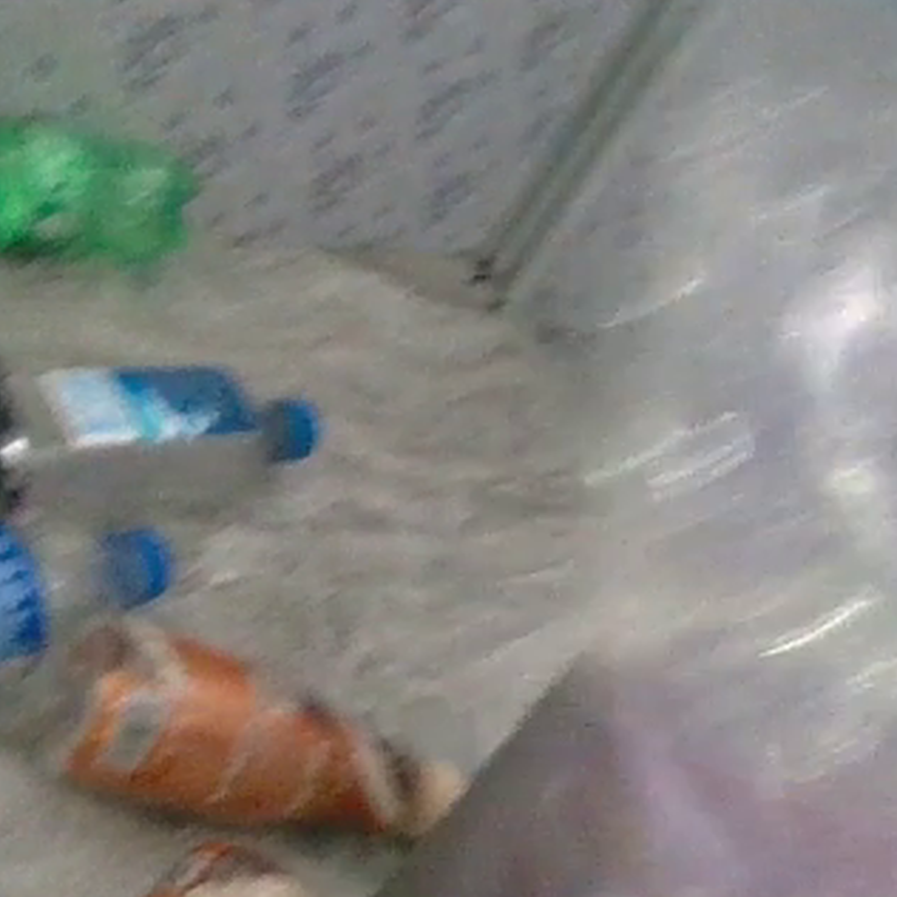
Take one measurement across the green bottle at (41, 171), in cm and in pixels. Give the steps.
True span ≈ 6.8 cm
Edge pixels: (33, 258), (47, 120)
Apparent span = √((47 - 33)² + (258 - 120)²) = 139 px
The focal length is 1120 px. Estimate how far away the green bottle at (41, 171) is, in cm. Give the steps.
Distance from the camera = focal length · true span / apparent span = 1120 · 6.8 / 139 = 54.8 cm
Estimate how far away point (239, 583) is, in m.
0.51
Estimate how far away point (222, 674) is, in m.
0.39
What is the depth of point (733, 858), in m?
0.21
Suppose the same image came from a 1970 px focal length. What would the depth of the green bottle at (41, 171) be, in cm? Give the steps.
Distance from the camera = focal length · true span / apparent span = 1970 · 6.8 / 139 = 96.4 cm
